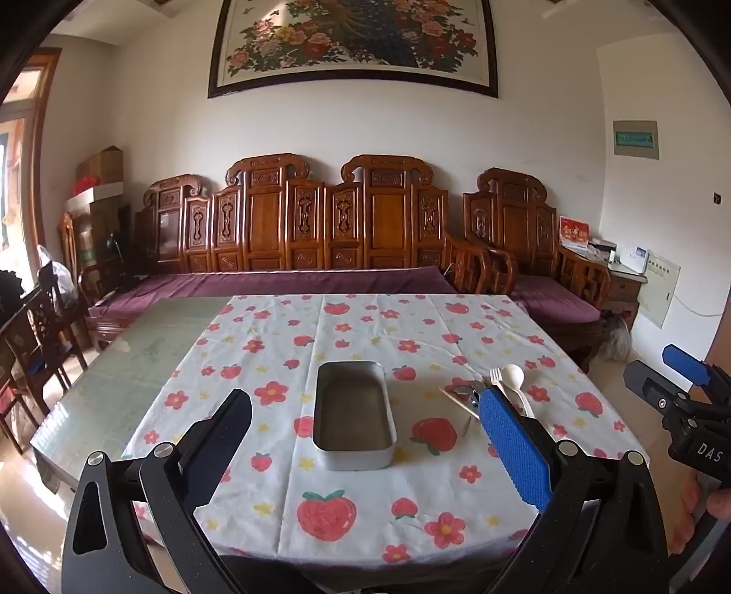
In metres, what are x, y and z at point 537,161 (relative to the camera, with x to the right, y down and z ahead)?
(1.136, -0.981, 1.403)

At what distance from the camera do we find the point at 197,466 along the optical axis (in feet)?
0.209

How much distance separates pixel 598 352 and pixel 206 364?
2.045m

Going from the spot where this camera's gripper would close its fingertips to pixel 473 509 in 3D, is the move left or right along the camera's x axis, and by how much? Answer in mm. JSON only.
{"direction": "right", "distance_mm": 152}

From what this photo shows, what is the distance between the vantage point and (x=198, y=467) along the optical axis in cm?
6.4

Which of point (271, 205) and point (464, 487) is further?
point (271, 205)

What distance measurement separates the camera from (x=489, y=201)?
1481 mm

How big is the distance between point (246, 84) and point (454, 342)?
178.6 cm

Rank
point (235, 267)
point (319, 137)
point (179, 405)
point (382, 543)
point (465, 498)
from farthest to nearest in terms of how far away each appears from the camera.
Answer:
1. point (235, 267)
2. point (319, 137)
3. point (179, 405)
4. point (465, 498)
5. point (382, 543)

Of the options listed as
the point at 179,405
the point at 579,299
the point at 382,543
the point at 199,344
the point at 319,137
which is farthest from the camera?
the point at 319,137

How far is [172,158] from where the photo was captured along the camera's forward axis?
1.333 metres

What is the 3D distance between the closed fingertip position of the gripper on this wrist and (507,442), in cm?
7.0

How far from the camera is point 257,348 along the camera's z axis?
65.2 cm

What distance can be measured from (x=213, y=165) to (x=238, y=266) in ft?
2.260

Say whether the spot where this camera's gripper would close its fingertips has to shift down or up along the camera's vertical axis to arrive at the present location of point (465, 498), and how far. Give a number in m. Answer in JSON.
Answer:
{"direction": "down", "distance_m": 0.234}

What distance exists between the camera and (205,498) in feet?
0.211

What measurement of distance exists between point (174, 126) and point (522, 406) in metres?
2.252

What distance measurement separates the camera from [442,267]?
5.089ft

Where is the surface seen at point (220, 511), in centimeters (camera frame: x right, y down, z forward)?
(-20.2, 28.2, 28.0)

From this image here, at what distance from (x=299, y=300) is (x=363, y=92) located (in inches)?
50.68

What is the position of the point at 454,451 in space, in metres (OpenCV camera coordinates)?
(0.145, 0.228, 0.401)

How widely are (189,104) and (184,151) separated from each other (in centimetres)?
34.1

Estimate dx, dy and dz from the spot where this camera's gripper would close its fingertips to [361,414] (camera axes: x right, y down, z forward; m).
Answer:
(-0.007, 0.149, 0.347)

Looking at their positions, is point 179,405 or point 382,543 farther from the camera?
point 179,405

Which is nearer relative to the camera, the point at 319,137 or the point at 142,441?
the point at 142,441

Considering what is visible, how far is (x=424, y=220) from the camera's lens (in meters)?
1.506

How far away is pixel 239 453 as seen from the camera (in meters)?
0.380
